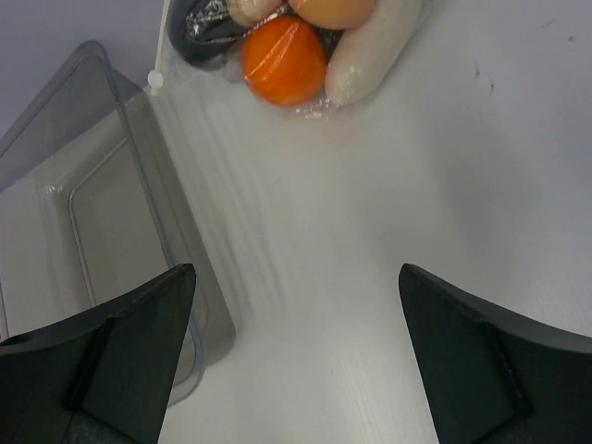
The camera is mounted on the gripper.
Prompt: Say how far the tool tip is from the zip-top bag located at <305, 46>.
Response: Approximately 219 mm

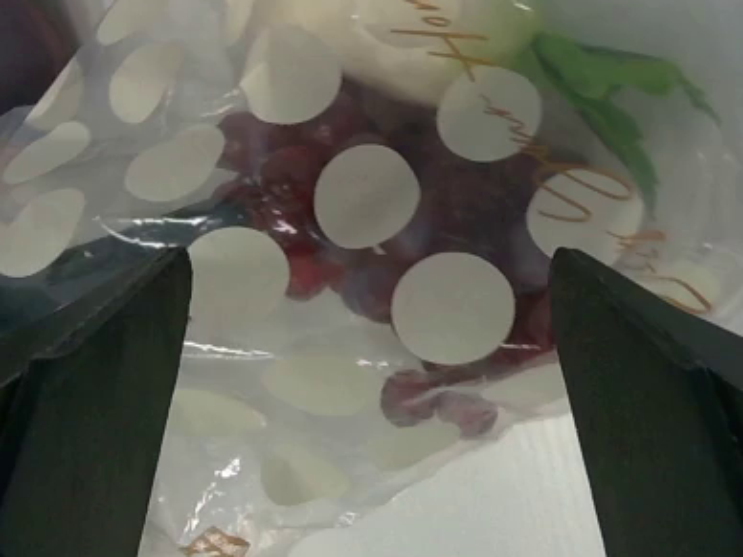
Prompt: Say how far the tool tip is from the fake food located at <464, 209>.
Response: Approximately 48 mm

